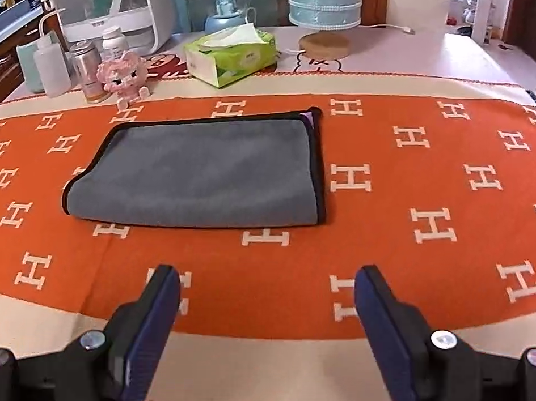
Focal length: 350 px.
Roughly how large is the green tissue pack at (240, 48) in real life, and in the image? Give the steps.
Actual size ≈ 16.0 cm
Endpoints: (189, 72), (272, 34)
Size in pixels = √((272 − 189)² + (72 − 34)²) = 91 px
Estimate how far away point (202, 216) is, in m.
0.35
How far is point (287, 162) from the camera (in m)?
0.40
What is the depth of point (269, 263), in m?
0.32
